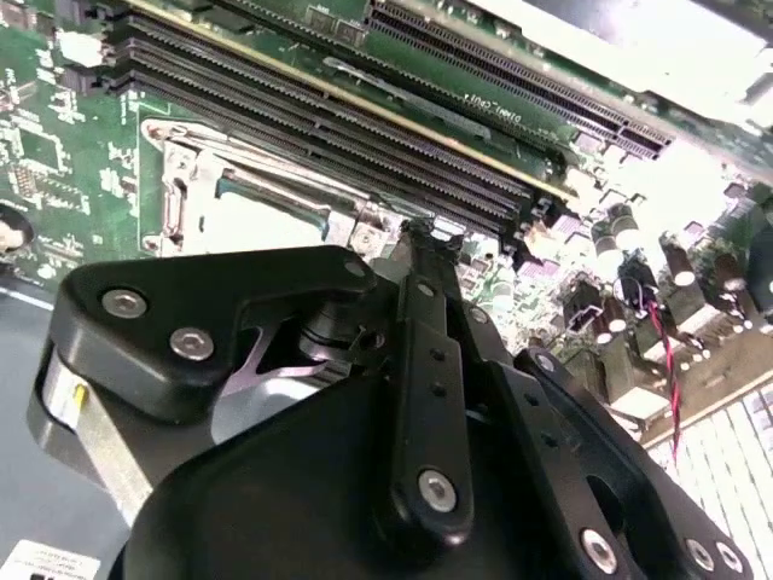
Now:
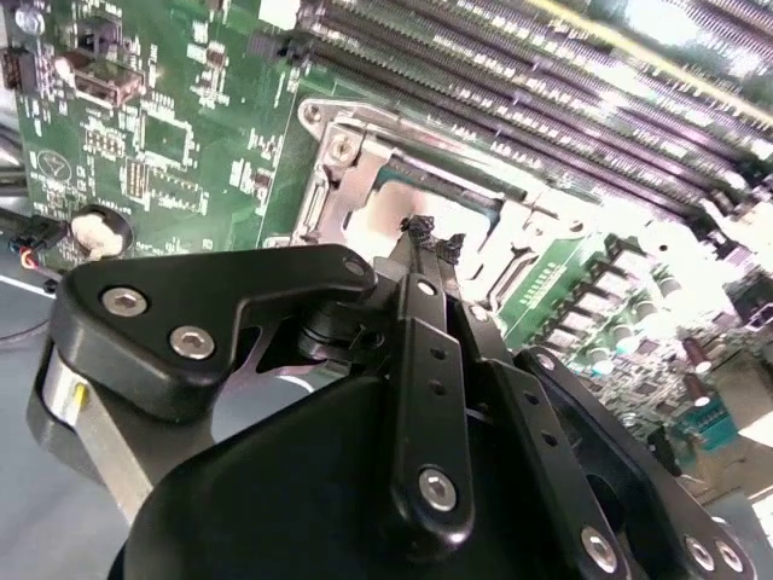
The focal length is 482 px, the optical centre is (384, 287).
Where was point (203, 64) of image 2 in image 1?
[54, 86]
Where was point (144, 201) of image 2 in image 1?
[35, 201]
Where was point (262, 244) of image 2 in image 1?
[142, 242]
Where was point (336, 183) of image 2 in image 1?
[185, 192]
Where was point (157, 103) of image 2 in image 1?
[24, 117]
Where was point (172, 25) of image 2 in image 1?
[19, 52]
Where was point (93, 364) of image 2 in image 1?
on the gripper
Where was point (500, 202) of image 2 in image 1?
[328, 212]
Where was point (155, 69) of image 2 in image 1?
[15, 89]
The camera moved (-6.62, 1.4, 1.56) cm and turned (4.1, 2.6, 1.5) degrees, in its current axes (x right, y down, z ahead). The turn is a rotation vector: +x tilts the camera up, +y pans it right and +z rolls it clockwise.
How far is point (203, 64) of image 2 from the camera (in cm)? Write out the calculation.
In image 1: (54, 86)
Lens distortion: small
Without the rotation = (54, 86) rotated by (-4.1, -2.6, -1.5) degrees = (25, 129)
Shift in x = 25 - 203 = -178 px
Pixels from centre = 25 - 384 = -359 px
Depth = (focal length * move right - pixels from centre * move ahead) / shift = (482 * (-6.62) - (-359) * 1.56) / (-178) = (-3190.84 - (-560.04)) / (-178) = -2630.8 / (-178) = 14.8 cm
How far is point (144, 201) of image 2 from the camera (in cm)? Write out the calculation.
In image 1: (35, 201)
Lens distortion: small
Without the rotation = (35, 201) rotated by (-4.1, -2.6, -1.5) degrees = (2, 243)
Shift in x = 2 - 144 = -142 px
Pixels from centre = 2 - 384 = -382 px
Depth = (focal length * move right - pixels from centre * move ahead) / shift = (482 * (-6.62) - (-382) * 1.56) / (-142) = (-3190.84 - (-595.92)) / (-142) = -2594.92 / (-142) = 18.3 cm
